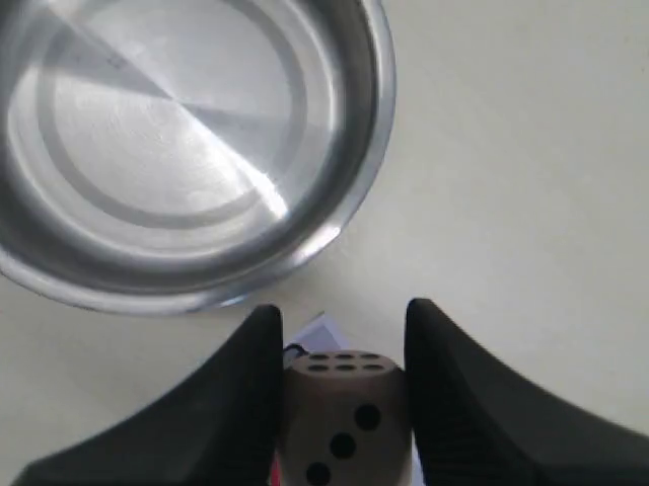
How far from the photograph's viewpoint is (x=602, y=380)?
260 mm

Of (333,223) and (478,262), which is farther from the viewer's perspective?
(478,262)

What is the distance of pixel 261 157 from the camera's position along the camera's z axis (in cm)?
23.3

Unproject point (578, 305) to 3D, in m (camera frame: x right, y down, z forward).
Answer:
(0.131, 0.042, 0.259)

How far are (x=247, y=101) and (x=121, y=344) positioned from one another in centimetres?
12.4

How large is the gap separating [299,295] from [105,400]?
3.80 inches

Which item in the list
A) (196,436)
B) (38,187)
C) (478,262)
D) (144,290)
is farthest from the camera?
(478,262)

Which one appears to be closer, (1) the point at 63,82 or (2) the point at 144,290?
(2) the point at 144,290

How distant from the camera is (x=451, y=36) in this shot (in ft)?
0.824

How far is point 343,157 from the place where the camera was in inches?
8.68

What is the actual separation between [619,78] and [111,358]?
288mm

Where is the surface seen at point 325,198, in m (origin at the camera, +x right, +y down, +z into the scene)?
(0.001, -0.010, 0.212)

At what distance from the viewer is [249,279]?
0.623ft

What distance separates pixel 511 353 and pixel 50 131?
0.240 m

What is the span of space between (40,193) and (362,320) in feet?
0.569

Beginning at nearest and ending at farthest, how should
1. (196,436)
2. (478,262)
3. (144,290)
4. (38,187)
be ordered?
(196,436) → (144,290) → (38,187) → (478,262)

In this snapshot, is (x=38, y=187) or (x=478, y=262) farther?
(x=478, y=262)

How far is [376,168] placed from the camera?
0.643 feet

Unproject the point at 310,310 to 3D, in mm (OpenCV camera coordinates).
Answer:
(-6, 42, 237)

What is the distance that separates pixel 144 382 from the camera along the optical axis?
0.226 m

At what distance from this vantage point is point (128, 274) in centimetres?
21.1

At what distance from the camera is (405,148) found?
0.808 feet

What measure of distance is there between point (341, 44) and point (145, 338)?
0.158m
